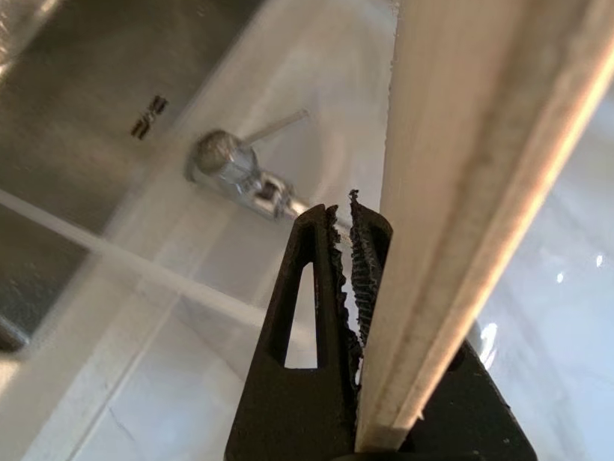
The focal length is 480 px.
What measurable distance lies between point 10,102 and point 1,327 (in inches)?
10.66

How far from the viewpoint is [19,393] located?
1.547 ft

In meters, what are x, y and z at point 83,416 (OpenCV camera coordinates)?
(-0.255, 0.212, 0.542)

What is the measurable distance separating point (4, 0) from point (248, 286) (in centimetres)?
45.6

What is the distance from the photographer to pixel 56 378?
1.702ft

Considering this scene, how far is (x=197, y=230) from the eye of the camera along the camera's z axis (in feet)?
1.98

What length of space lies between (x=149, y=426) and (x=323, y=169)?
0.36 meters

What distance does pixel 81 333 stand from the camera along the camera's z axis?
20.79 inches

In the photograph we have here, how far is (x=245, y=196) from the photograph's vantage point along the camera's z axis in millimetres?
595

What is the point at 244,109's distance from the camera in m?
0.62

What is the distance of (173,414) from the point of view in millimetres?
541

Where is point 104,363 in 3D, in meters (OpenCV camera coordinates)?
(-0.237, 0.155, 0.559)

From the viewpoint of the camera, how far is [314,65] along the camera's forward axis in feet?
2.15

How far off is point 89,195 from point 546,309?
0.53 metres

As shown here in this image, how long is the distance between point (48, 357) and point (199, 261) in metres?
0.19

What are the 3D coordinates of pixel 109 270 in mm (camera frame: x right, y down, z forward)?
(-218, 45, 532)

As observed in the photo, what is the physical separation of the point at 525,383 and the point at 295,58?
48.4 cm

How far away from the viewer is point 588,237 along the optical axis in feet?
1.84
